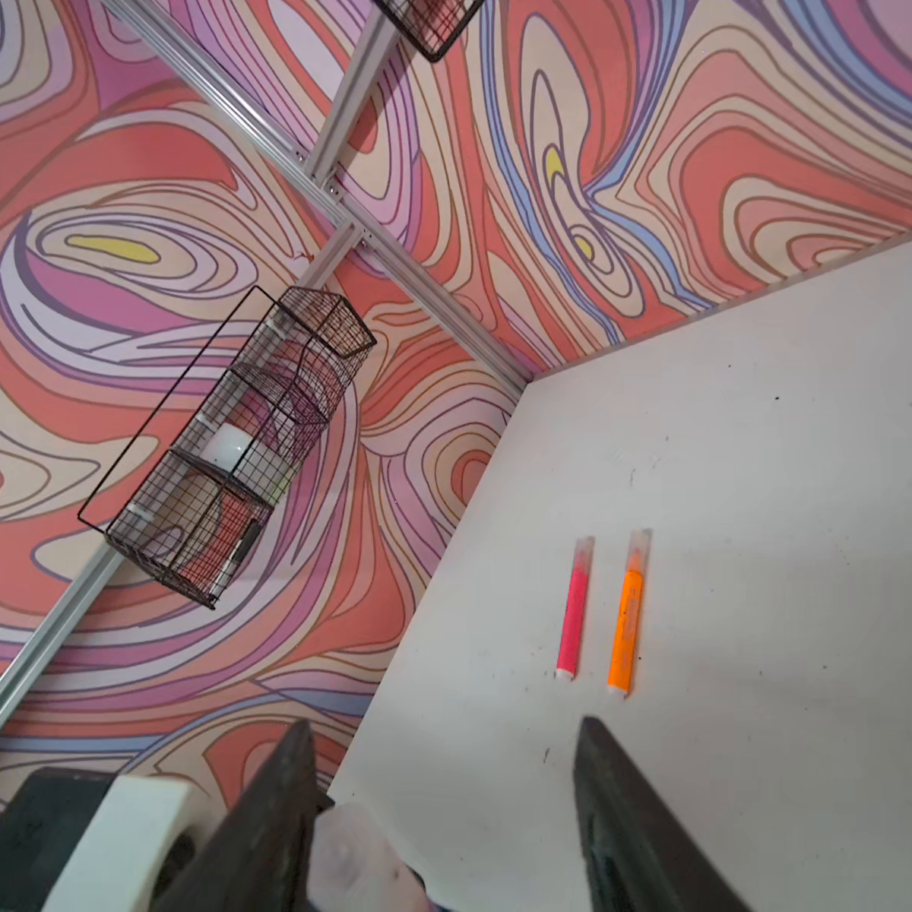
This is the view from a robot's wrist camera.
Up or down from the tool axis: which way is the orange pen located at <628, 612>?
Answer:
down
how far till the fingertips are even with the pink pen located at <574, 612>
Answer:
0.296 m
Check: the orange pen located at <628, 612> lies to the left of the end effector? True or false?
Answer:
false
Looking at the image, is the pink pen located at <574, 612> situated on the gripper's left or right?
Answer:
right
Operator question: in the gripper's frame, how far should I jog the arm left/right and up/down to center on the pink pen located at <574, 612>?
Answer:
0.131 m to the right, then 0.247 m down
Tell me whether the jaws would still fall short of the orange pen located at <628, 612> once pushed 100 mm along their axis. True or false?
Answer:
true
